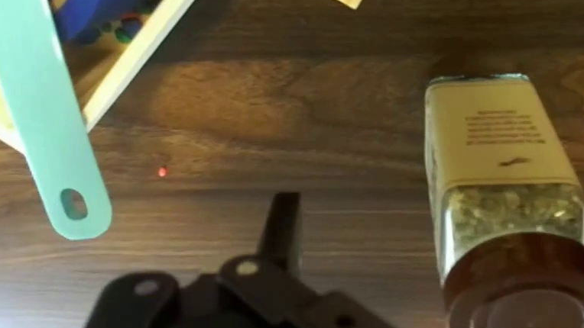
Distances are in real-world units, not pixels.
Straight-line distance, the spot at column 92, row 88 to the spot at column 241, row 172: 10.4 centimetres.
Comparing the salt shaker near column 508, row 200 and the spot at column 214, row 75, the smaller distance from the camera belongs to the salt shaker near column 508, row 200.
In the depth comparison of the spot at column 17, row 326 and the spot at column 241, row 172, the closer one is the spot at column 241, row 172.
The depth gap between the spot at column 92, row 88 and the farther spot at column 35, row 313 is 17.7 centimetres.
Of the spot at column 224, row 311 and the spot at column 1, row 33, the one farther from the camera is the spot at column 1, row 33.
